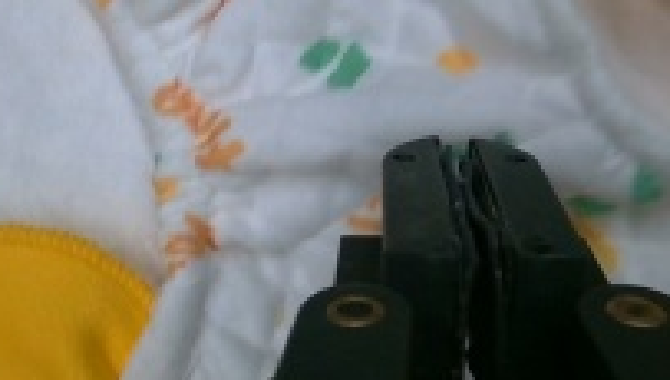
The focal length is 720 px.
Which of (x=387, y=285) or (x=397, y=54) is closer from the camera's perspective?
(x=387, y=285)

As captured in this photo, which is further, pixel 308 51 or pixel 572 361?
pixel 308 51

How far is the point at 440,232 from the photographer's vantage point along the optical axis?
76mm

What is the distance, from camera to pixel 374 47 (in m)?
0.10

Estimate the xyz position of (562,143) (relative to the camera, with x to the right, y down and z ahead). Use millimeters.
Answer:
(30, -6, 92)

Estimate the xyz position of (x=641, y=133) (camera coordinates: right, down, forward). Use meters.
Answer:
(0.040, -0.007, 0.091)

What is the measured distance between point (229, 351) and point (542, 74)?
0.05 m

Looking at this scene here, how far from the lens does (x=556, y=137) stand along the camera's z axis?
0.09 meters

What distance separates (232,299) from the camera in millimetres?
92

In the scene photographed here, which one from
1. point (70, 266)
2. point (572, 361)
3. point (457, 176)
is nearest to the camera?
point (572, 361)

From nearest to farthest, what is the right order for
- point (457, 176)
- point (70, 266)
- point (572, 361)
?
point (572, 361) → point (457, 176) → point (70, 266)

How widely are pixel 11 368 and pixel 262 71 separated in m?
0.06

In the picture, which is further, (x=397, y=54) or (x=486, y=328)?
(x=397, y=54)

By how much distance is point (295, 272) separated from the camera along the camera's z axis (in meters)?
0.09

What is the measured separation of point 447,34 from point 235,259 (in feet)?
0.14

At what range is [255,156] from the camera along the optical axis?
9.5 cm

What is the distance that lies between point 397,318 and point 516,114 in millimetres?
38

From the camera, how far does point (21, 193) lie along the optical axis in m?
0.10

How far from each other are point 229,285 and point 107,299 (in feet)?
0.07

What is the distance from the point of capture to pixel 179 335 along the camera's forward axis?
89mm

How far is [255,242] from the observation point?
94 millimetres

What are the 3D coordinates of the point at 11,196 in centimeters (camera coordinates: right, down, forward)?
(-4.5, 0.1, 10.3)
